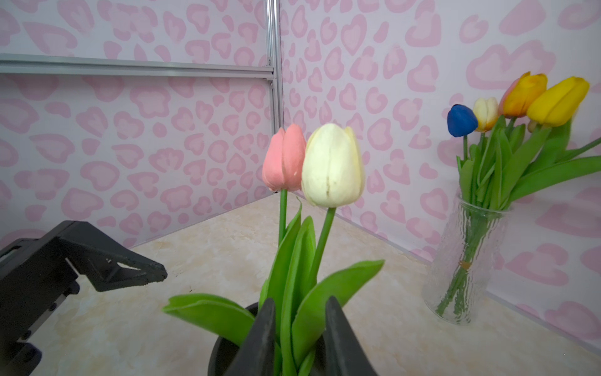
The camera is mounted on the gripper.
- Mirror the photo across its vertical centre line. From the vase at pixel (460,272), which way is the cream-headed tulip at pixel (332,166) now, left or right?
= right
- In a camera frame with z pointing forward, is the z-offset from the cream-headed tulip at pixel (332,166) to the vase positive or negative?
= positive
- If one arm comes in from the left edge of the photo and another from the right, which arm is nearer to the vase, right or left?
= right
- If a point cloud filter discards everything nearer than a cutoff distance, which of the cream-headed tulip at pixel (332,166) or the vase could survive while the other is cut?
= the vase
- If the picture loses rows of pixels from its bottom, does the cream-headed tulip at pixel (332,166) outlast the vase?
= yes
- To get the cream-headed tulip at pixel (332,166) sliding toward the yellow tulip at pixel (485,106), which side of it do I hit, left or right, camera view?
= left
